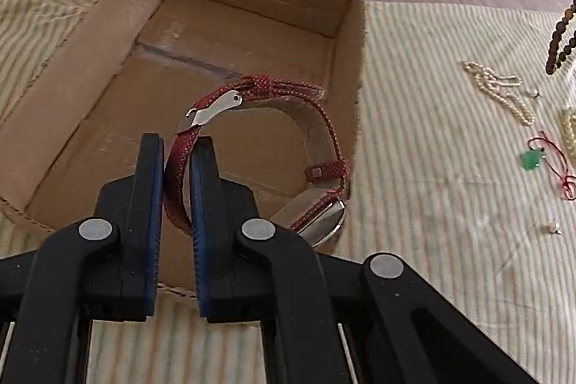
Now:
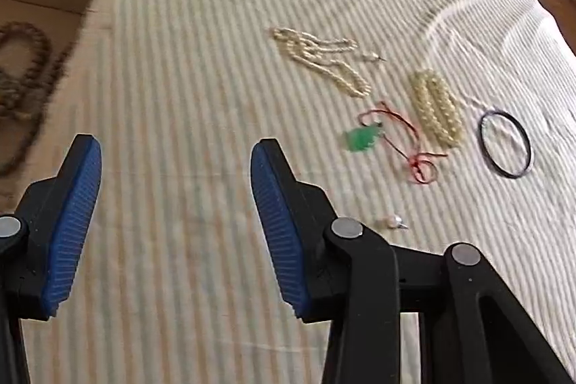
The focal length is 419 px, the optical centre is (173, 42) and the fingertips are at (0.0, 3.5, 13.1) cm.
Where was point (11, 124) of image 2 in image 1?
[287, 129]
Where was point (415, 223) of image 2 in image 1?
[565, 231]
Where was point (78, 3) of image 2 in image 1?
[319, 23]
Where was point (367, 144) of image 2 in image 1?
[535, 165]
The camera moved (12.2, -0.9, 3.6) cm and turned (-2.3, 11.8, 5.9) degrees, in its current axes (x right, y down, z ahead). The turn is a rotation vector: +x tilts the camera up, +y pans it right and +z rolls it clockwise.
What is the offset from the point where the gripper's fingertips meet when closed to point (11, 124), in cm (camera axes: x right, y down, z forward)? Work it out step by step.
In image 1: (287, 129)
Lens distortion: too large to triangulate
Depth ~ 25.5 cm
Right of the camera ~ -10.5 cm
Down from the camera ~ 5.3 cm
Offset = (right, down, depth) - fingertips = (-10.5, 5.3, 25.5) - (0.0, 3.5, 13.1) = (-10.5, 1.8, 12.4) cm
Would closing now pinch that exact spot? no
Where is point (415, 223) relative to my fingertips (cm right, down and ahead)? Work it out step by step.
In image 1: (565, 231)
Lens distortion: too large to triangulate
Depth ~ 22.8 cm
Right of the camera ~ 16.3 cm
Down from the camera ~ 12.1 cm
Offset = (right, down, depth) - fingertips = (16.3, 12.1, 22.8) - (0.0, 3.5, 13.1) = (16.3, 8.6, 9.7) cm
Would closing now pinch that exact spot? no
